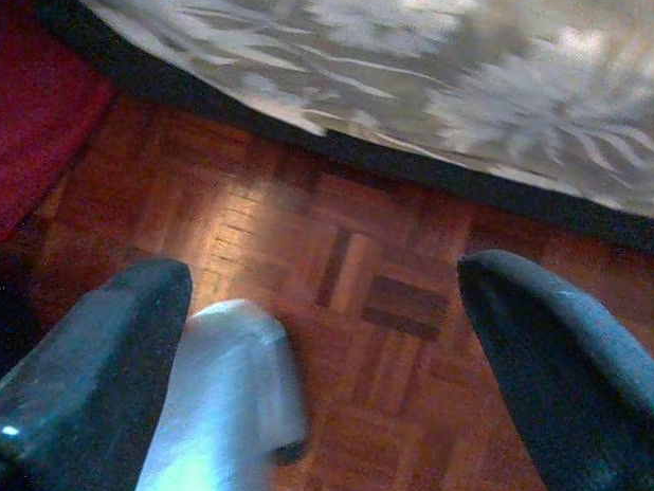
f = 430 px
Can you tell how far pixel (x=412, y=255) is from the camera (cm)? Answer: ~66.3 centimeters.
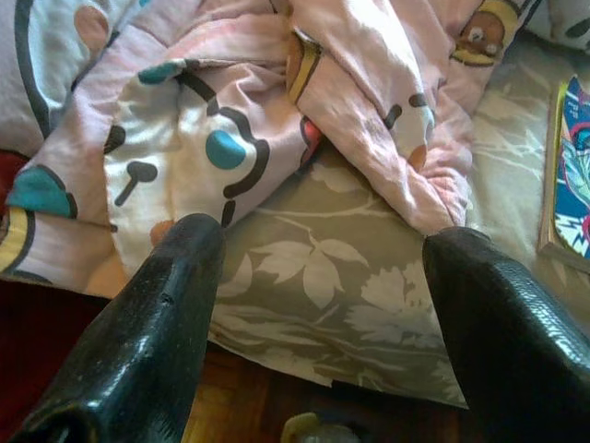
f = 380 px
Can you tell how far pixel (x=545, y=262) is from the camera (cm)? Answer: ~29.4 centimeters.
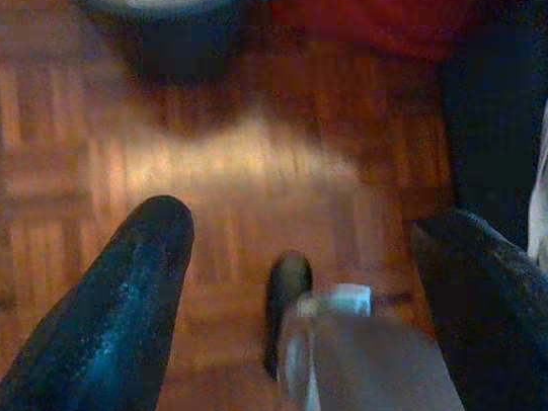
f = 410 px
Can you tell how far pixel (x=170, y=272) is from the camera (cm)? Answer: ~7.8 centimeters.
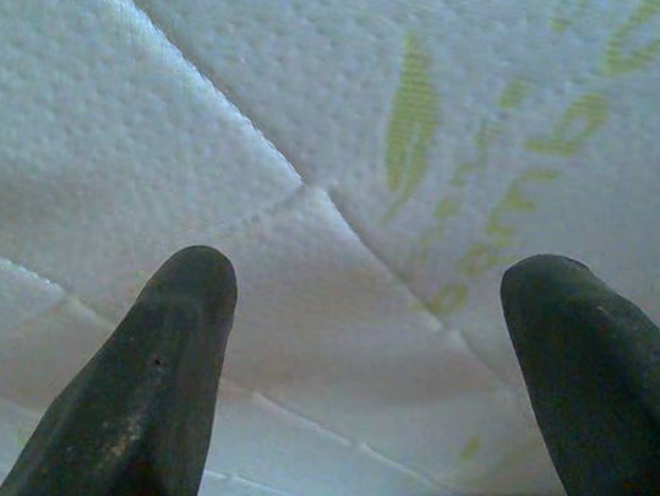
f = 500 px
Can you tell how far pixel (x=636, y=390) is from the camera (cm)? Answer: ~6.2 centimeters.
